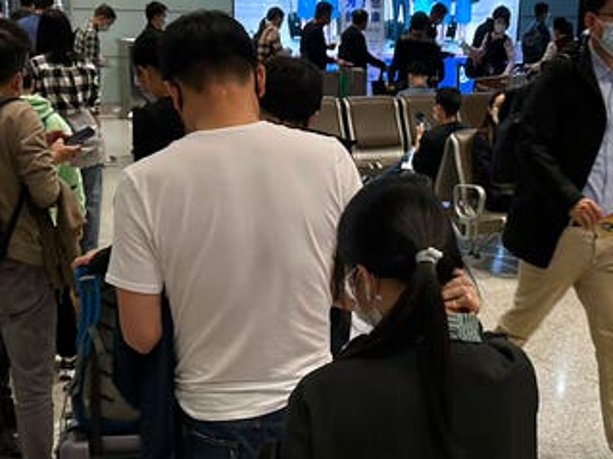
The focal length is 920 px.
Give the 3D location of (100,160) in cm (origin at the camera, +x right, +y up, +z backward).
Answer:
(-108, 37, -493)

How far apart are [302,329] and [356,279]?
1.79 ft

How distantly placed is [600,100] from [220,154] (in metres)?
1.91

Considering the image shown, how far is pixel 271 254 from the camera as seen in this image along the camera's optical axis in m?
1.86

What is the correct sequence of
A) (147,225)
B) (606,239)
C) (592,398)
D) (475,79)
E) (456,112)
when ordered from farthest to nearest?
(475,79)
(456,112)
(592,398)
(606,239)
(147,225)

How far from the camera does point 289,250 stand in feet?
6.14

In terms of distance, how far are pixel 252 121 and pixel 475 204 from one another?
5.07 metres

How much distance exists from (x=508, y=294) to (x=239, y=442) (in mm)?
4333

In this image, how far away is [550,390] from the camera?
443 cm

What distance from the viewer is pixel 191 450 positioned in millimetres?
1994

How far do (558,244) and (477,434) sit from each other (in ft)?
7.05

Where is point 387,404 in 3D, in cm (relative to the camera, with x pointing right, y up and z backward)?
(11, -24, -126)

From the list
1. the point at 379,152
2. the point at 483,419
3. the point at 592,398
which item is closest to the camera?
the point at 483,419

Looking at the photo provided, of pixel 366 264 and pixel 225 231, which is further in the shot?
pixel 225 231

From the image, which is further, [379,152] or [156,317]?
[379,152]

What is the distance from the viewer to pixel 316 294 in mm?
1948

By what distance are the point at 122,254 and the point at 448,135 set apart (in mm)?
5406

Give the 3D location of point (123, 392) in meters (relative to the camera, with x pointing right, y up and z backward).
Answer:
(-0.39, -0.35, -2.01)

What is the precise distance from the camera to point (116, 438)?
8.24ft

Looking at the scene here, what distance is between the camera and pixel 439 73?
1081cm

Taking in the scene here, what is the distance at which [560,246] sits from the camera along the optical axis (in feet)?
10.9

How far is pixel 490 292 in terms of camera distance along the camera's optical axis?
609cm

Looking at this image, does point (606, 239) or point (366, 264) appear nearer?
point (366, 264)
